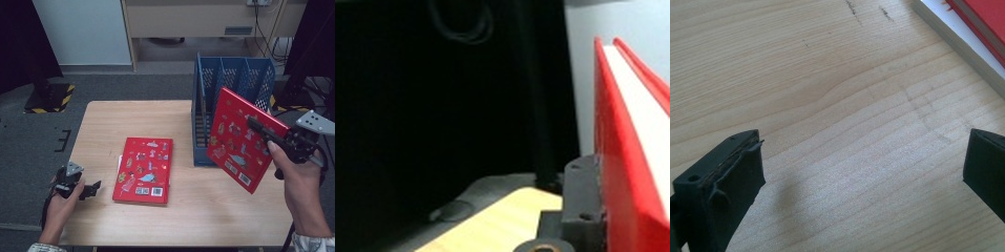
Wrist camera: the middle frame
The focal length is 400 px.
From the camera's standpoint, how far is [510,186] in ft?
7.087

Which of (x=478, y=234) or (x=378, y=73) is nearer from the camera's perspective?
(x=478, y=234)

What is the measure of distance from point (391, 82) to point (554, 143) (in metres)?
0.726

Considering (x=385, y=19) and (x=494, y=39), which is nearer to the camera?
(x=385, y=19)

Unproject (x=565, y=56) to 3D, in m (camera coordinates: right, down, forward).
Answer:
(0.266, -0.287, 1.682)

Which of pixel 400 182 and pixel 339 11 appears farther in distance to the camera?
pixel 400 182

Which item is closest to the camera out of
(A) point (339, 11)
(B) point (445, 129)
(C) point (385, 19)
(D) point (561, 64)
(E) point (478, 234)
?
(E) point (478, 234)

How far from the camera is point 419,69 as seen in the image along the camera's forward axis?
1.696 m

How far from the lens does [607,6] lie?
5.620 feet

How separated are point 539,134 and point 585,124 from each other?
358mm

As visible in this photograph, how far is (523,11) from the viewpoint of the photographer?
167.6 cm

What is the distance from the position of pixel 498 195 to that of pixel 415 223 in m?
0.426

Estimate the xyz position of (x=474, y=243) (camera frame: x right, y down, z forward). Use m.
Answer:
(-0.045, 0.200, 0.689)

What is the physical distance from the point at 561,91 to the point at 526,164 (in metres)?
0.439

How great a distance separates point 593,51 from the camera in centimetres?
185.8

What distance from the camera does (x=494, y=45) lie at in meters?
1.847

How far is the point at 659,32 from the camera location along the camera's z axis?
1.559m

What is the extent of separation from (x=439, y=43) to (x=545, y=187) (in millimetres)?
790

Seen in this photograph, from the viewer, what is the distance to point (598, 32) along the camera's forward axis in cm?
179.8

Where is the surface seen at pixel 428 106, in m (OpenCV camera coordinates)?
(-0.290, -0.075, 1.760)

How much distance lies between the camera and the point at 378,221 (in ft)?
5.640

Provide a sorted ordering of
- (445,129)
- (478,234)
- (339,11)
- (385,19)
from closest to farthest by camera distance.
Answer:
(478,234) → (339,11) → (385,19) → (445,129)

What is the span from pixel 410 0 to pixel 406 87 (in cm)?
31.9
